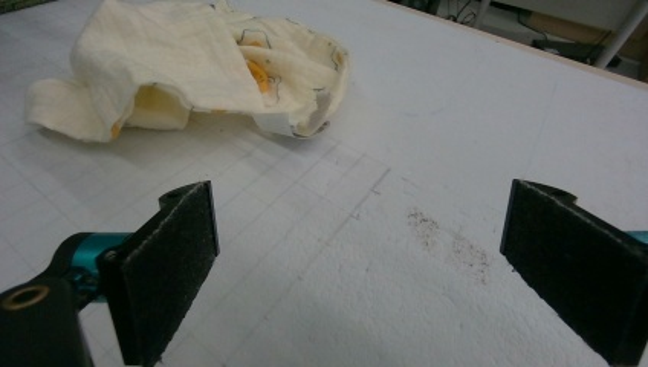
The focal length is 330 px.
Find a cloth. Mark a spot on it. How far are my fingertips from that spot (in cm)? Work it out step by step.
Where the fingertips would meet: at (349, 202), depth ≈ 11.2 cm
Cloth: at (190, 64), depth ≈ 22.2 cm
Forward = object depth - fingertip depth = 22.2 - 11.2 = 11.0 cm
Right of the fingertips ≈ -9.8 cm
Down from the fingertips ≈ -8.6 cm
Distance = sqrt(forward^2 + right^2 + down^2) = sqrt(11.0^2 + (-9.8)^2 + (-8.6)^2) = 17.1 cm
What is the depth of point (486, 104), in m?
0.276
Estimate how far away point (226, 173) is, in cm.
20.1
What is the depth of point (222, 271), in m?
0.158
